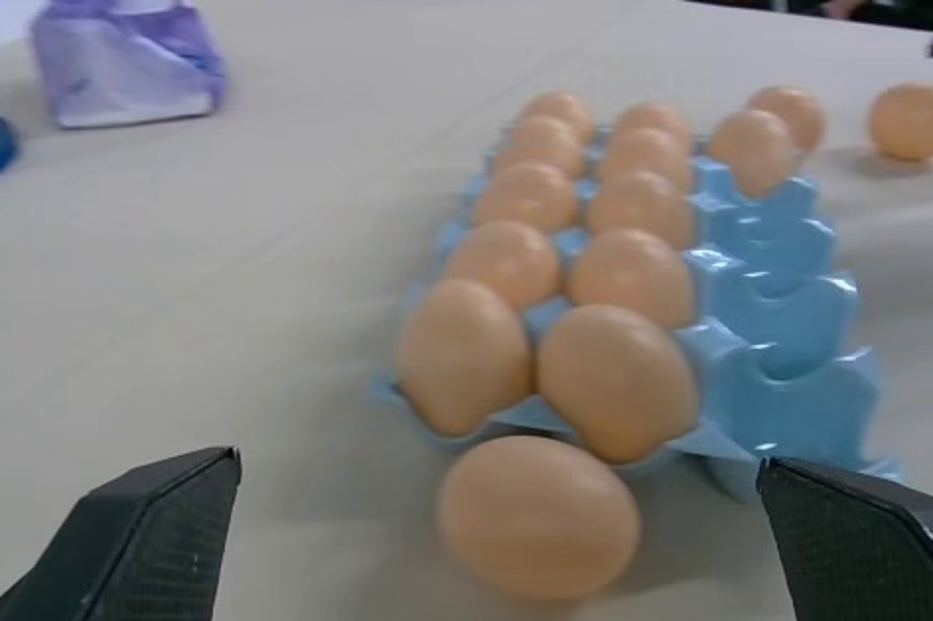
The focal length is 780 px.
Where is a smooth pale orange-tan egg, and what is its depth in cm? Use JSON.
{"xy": [466, 355], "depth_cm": 22.3}
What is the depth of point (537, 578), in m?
0.19
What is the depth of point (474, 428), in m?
0.23
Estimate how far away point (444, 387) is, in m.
0.23
